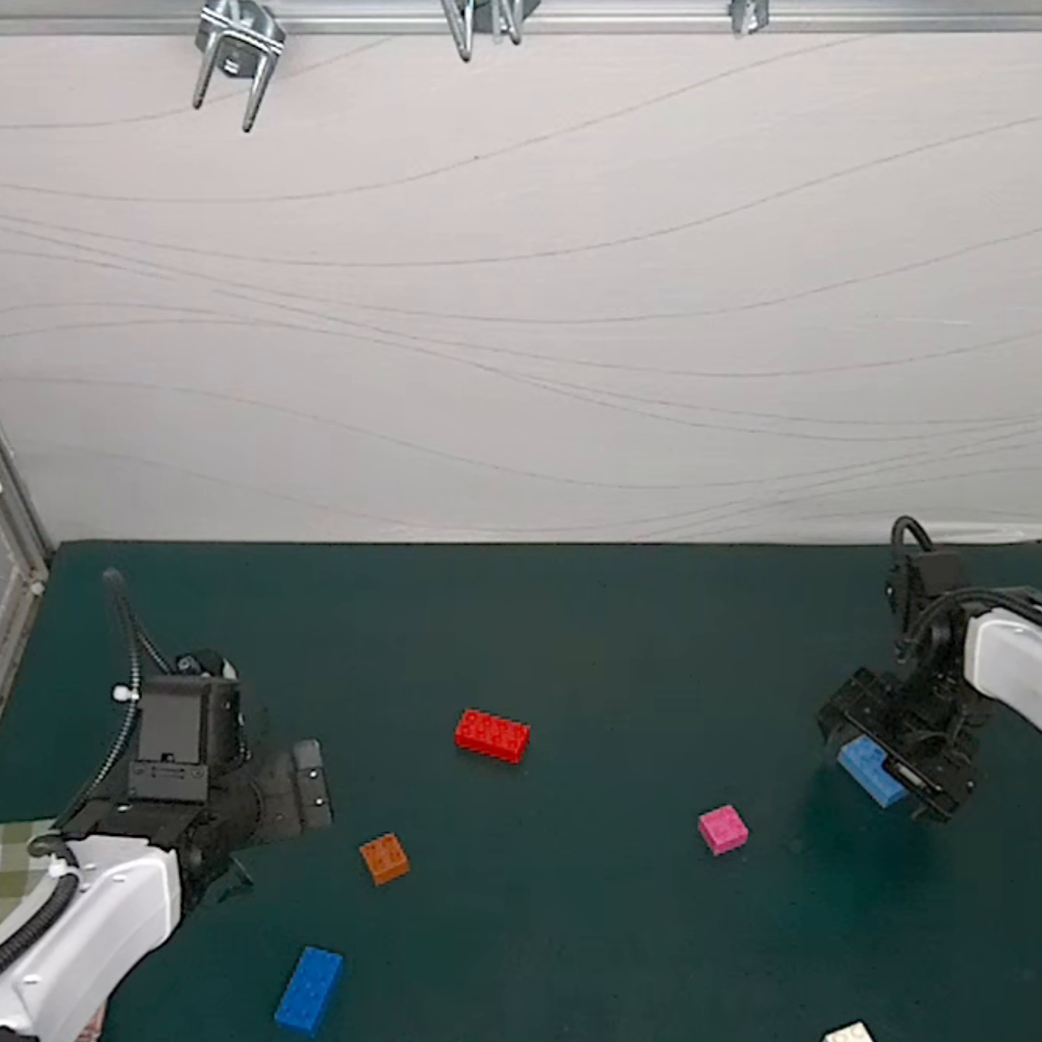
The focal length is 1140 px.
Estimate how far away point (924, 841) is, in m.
1.012
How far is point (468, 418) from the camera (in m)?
1.141
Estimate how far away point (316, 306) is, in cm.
106.5
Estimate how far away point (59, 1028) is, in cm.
50.6
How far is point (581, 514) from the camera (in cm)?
121.3
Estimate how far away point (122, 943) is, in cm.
57.7
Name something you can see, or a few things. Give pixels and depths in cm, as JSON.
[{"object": "metal ring clamp", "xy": [749, 3], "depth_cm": 79.6}, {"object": "red sloped lego brick", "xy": [502, 739], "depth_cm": 106.5}]
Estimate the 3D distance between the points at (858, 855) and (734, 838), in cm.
12.4
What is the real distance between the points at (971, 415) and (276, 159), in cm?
71.8
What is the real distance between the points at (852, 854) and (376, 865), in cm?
43.1
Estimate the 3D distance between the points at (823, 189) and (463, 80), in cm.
31.3
